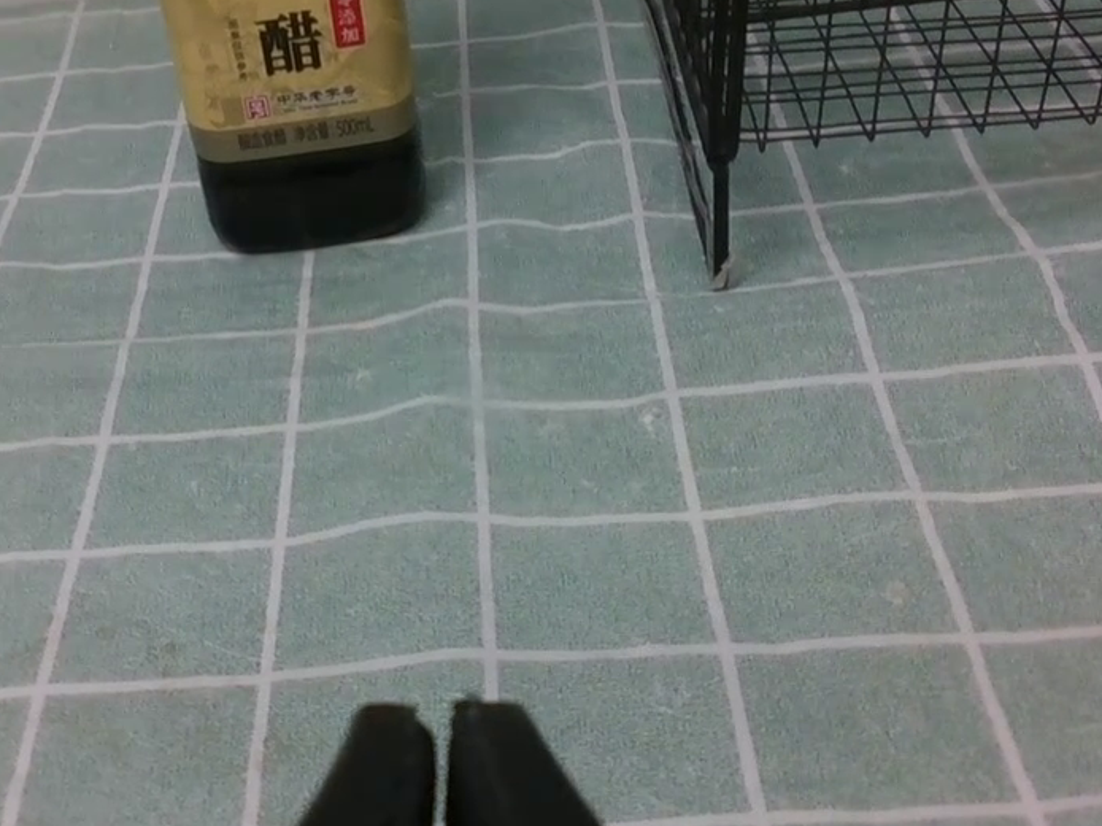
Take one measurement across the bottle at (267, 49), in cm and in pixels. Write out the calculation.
Physical span ≈ 5.9 cm
Endpoints: (175, 61), (407, 33)
Span in pixels = √((407 - 175)² + (61 - 33)²) = 234 px
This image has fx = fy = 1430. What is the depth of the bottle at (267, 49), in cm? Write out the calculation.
Depth = focal length × physical span / span in pixels = 1430 × 5.9 / 234 = 36.1 cm
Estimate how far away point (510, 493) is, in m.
0.321
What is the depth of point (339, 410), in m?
0.349
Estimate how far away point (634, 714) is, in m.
0.271
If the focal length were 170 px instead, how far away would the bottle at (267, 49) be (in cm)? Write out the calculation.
Depth = focal length × physical span / span in pixels = 170 × 5.9 / 234 = 4.3 cm
